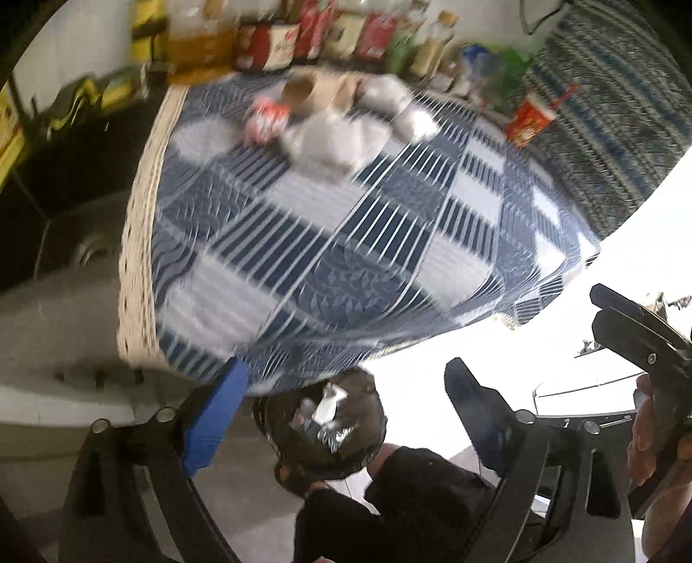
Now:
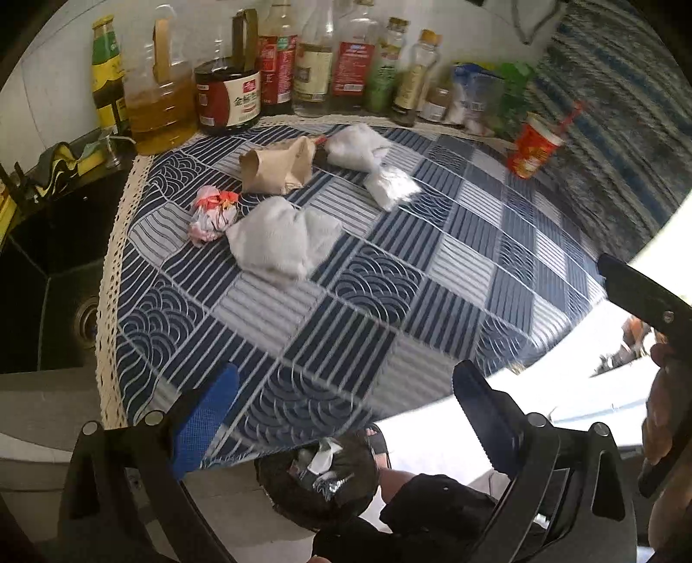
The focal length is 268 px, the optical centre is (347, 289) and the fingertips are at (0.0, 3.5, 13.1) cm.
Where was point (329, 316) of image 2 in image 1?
[376, 206]
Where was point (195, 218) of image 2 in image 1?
[253, 120]
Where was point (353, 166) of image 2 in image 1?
[383, 107]
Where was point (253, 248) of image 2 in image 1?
[312, 141]
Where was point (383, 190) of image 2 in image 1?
[410, 127]
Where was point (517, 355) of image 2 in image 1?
[527, 269]
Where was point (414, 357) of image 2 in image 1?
[447, 254]
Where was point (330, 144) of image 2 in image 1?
[367, 87]
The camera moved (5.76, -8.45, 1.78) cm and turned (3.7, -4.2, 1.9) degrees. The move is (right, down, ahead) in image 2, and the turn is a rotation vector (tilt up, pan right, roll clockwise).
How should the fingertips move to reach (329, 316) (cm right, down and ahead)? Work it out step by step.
Match in image 1: (376, 206)
Lens distortion: small
With the camera's turn undone = (376, 206) rotated by (-3.7, 4.2, -1.9) degrees = (393, 223)
Shift in y = 223 - 316 = -93 px
Pixels from centre = 223 - 289 = -66 px
Depth = (focal length * move down - pixels from centre * move ahead) / shift = (268 * (-8.45) - (-66) * 1.78) / (-93) = (-2264.6 - (-117.48)) / (-93) = -2147.12 / (-93) = 23.1 cm
Right of the camera = (x - centre x) * depth / focal length = (329 - 347) * 23.1 / 268 = -1.6 cm
Down from the camera = (y - centre y) * depth / focal length = (316 - 289) * 23.1 / 268 = 2.3 cm
Offset = (right, down, depth) - fingertips = (-1.6, 2.3, 23.1) - (0.0, 3.5, 13.1) = (-1.6, -1.2, 10.0) cm
Between the fingers? no
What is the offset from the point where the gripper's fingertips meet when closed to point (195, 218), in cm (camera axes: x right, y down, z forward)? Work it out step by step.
Match in image 1: (253, 120)
Lens distortion: large, but it mostly cancels out here
With the camera's turn undone = (253, 120) rotated by (-3.7, 4.2, -1.9) degrees = (273, 149)
Shift in x = 273 - 195 = 78 px
Pixels from centre = 273 - 347 = -74 px
Depth = (focal length * move right - pixels from centre * move ahead) / shift = (268 * 5.76 - (-74) * 1.78) / 78 = (1543.68 - (-131.72)) / 78 = 1675.4 / 78 = 21.5 cm
Right of the camera ≈ -14.3 cm
Down from the camera ≈ -6.6 cm
Offset = (right, down, depth) - fingertips = (-14.3, -6.6, 21.5) - (0.0, 3.5, 13.1) = (-14.3, -10.1, 8.4) cm
Between the fingers? no
